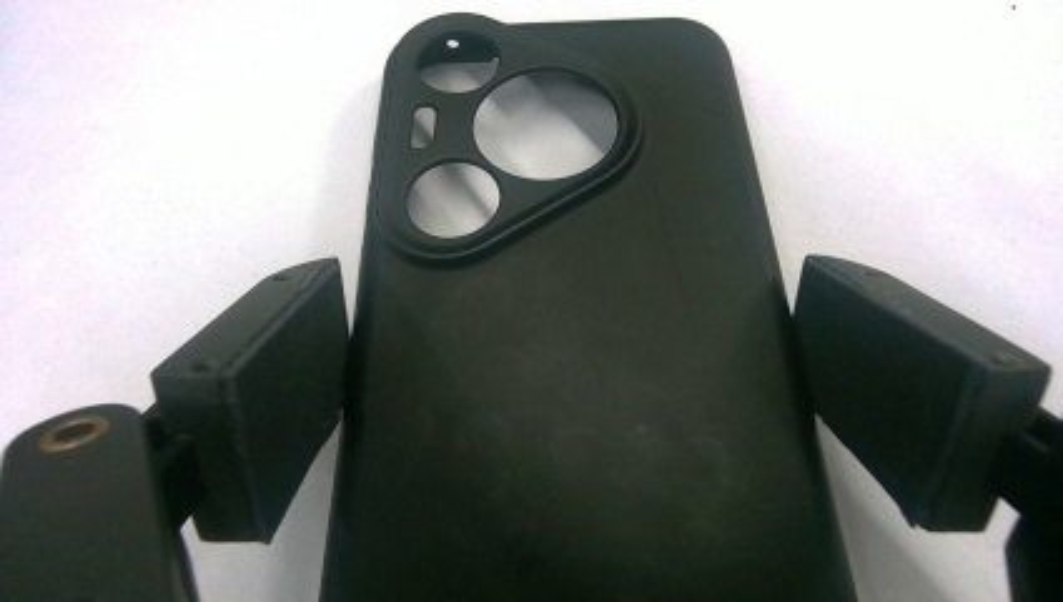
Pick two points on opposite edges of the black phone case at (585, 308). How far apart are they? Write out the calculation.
Physical size ≈ 7.1 cm
Opposite edges: (357, 308), (785, 308)
Apparent size = 785 − 357 = 428 px
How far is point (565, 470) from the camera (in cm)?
7.6
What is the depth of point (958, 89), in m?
0.13
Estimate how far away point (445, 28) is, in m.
0.12
